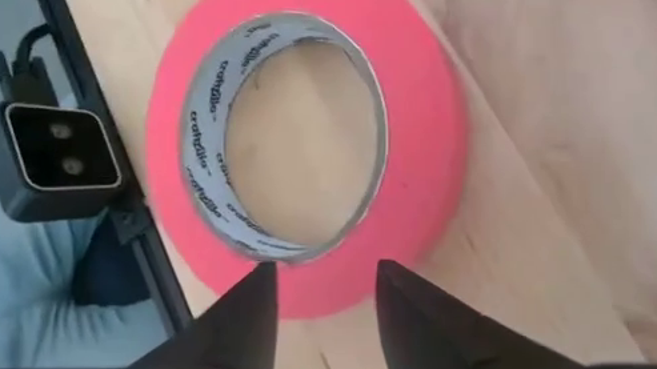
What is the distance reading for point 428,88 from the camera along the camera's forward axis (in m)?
0.12

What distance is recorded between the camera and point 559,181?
13.1 cm

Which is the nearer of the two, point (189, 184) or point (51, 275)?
point (189, 184)

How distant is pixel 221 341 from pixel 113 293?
25.33 inches

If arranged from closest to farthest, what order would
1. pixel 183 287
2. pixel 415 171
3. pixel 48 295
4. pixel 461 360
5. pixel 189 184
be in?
1. pixel 461 360
2. pixel 415 171
3. pixel 189 184
4. pixel 183 287
5. pixel 48 295

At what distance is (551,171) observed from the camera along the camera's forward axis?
132mm

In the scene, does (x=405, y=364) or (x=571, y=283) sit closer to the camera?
(x=405, y=364)

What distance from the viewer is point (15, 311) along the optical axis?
597mm

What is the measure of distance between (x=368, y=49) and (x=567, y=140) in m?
0.06

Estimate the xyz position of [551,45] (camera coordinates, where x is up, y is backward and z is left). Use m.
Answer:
(0.040, -0.132, -0.064)

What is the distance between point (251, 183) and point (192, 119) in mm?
34

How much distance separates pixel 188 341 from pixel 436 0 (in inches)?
5.10

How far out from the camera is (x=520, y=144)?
13.5 cm

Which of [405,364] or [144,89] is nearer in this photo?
[405,364]

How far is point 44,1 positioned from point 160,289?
0.18 metres

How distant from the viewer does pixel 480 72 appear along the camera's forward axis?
0.14 metres

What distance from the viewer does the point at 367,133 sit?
15.4cm

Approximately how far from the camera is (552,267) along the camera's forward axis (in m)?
0.13

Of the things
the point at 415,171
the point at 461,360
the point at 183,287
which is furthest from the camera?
the point at 183,287

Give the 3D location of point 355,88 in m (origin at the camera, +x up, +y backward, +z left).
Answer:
(0.034, -0.156, -0.009)

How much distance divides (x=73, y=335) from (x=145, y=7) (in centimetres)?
54.3

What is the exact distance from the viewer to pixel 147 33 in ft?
0.66

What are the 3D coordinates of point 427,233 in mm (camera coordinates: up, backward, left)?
(-14, -125, -28)
